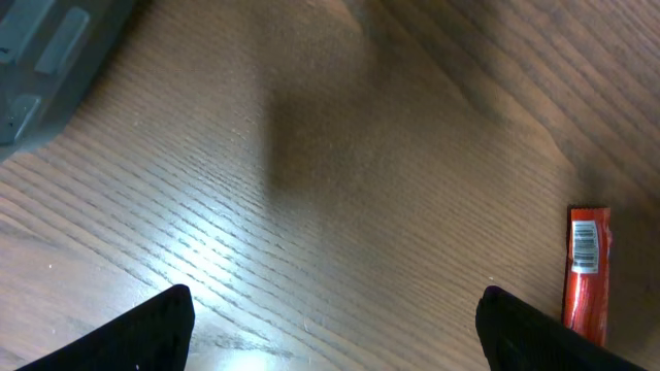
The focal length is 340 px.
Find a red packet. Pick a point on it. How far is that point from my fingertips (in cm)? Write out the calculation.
Where the fingertips would meet: pixel (329, 304), depth: about 9.5 cm
Red packet: pixel (590, 237), depth: about 21.4 cm
Forward = object depth - fingertip depth = 21.4 - 9.5 = 11.9 cm
Right of the fingertips: about 16.8 cm
Down from the fingertips: about 0.0 cm
Distance = sqrt(forward^2 + right^2 + down^2) = sqrt(11.9^2 + 16.8^2 + 0.0^2) = 20.6 cm
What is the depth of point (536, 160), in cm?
20.8
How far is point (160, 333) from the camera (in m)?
0.080
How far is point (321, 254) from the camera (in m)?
0.198
